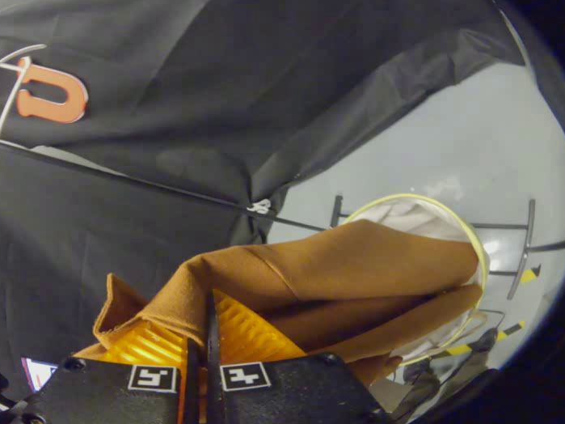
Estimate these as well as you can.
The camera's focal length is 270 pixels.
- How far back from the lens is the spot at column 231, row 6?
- 45.8 cm
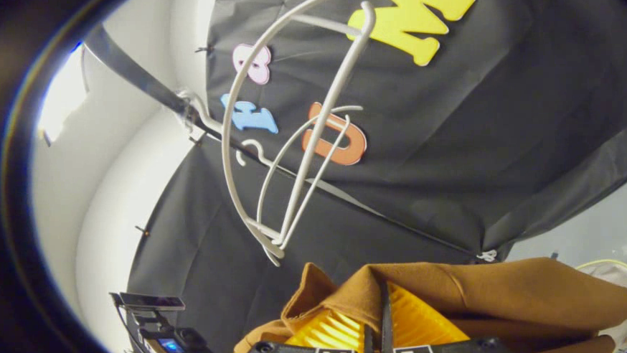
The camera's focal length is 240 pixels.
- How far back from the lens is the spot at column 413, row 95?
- 65.0 cm
